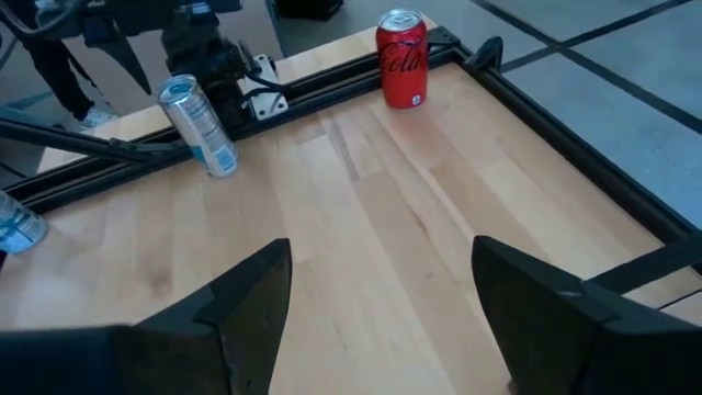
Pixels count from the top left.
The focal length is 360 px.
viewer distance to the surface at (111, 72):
1620 mm
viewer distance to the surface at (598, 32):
1888 mm
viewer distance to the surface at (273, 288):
84 mm
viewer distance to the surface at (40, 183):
536 mm
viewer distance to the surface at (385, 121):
513 mm
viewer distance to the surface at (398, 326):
328 mm
